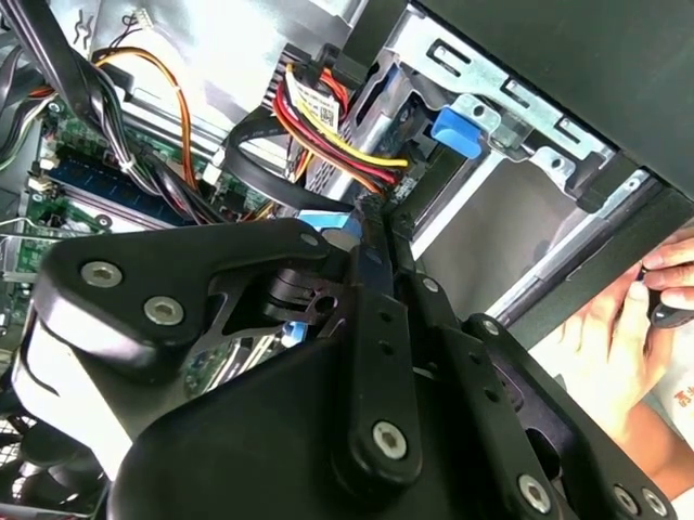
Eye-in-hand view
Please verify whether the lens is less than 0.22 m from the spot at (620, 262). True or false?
True

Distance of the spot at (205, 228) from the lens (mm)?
94 mm

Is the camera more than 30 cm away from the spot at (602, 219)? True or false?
False

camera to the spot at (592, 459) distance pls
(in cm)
8.3 cm

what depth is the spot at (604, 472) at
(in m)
0.080 m

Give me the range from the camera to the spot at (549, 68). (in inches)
4.5 in

